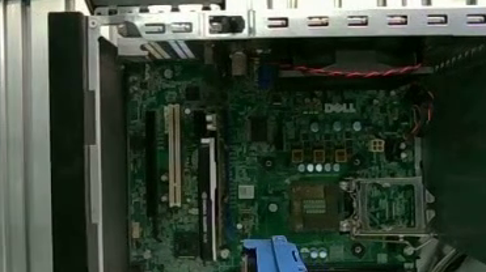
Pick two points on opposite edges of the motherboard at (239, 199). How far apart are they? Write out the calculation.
Real size ≈ 24.5 cm
Edge pixels: (130, 201), (425, 196)
Size in pixels = √((425 − 130)² + (201 − 196)²) = 295 px
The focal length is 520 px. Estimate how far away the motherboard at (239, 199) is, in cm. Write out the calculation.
Depth = focal length × real size / size in pixels = 520 × 24.5 / 295 = 43.2 cm
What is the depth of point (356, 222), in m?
0.44
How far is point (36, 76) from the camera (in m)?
0.46
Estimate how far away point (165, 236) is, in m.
0.44
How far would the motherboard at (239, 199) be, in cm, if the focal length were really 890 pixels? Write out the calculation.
Depth = focal length × real size / size in pixels = 890 × 24.5 / 295 = 73.9 cm
